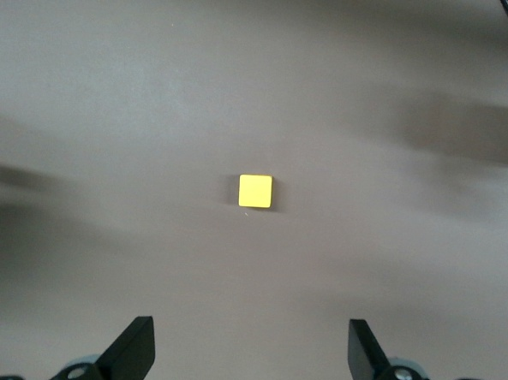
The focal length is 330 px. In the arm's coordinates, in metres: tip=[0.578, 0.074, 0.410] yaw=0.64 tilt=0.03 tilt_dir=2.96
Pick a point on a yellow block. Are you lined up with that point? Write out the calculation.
Yellow block: at (255, 187)
Where the gripper would land: (273, 219)
Offset right in the picture ≈ -0.026 m
Offset up in the picture ≈ 0.057 m
Picture right, in the arm's axes = (cos(yaw), sin(yaw)) = (cos(0.64), sin(0.64)) = (0.802, 0.597)
Picture up, in the arm's axes = (-sin(yaw), cos(yaw)) = (-0.597, 0.802)
Move = offset right * picture right + offset up * picture up = -0.026 * (0.802, 0.597) + 0.057 * (-0.597, 0.802) = (-0.055, 0.030) m
New position = tip + move = (0.578, 0.074) + (-0.055, 0.030) = (0.523, 0.104) m
Length of the move = sqrt((-0.055)^2 + 0.030^2) = 0.063 m
Lined up (within 0.02 m)? 0.063 >= 0.02, so no
